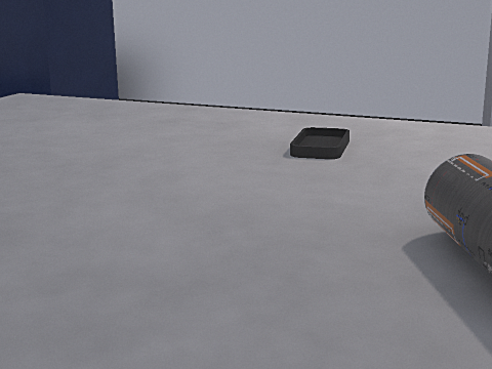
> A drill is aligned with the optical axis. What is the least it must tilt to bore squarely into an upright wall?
About 17 degrees
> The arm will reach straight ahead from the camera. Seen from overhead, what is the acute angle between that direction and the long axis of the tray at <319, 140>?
About 15 degrees
